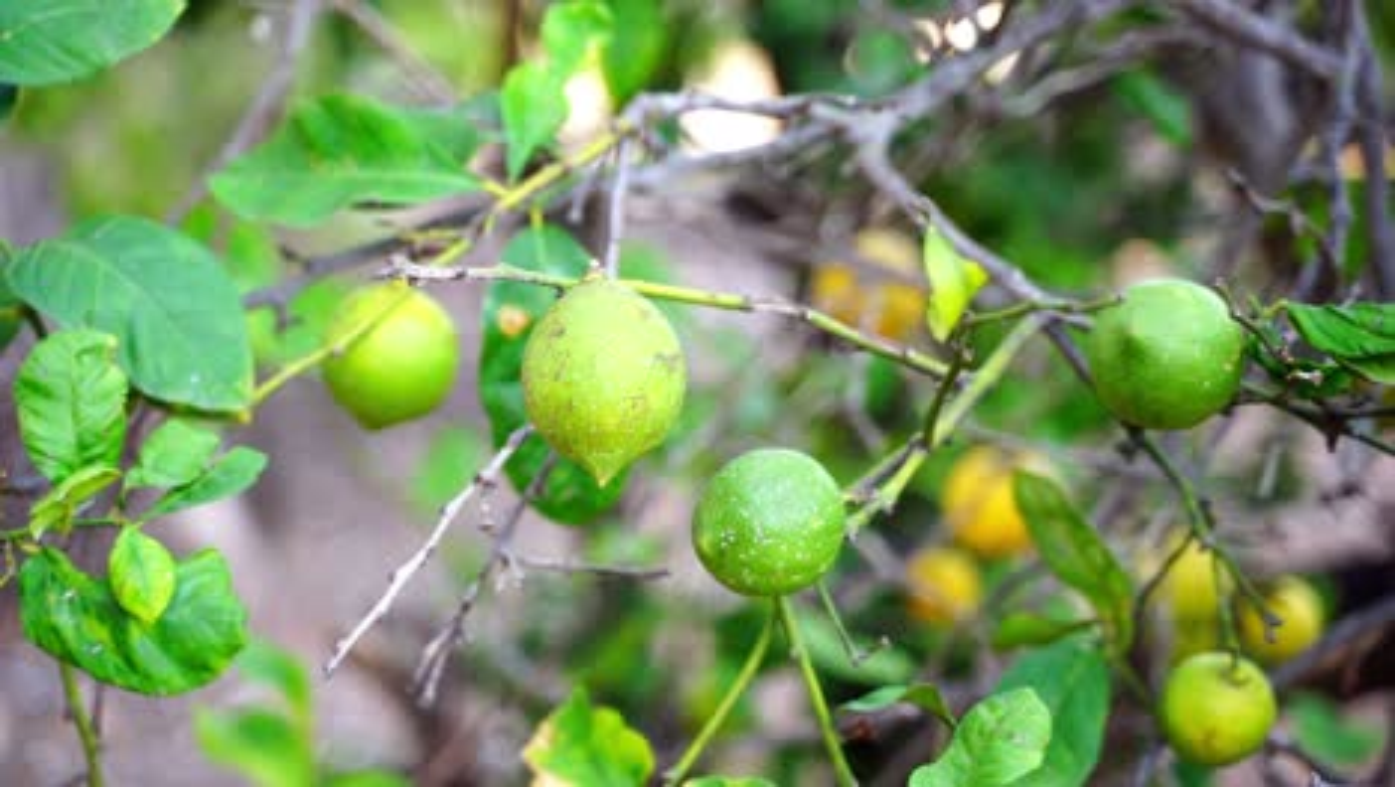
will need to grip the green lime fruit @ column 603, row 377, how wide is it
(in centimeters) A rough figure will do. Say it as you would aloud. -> Five centimetres
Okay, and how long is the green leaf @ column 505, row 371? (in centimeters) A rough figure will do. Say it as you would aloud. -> Ten centimetres
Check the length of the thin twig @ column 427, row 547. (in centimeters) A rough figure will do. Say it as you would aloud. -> Ten centimetres
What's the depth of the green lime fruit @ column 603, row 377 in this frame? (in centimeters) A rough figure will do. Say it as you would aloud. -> Sixty-nine centimetres
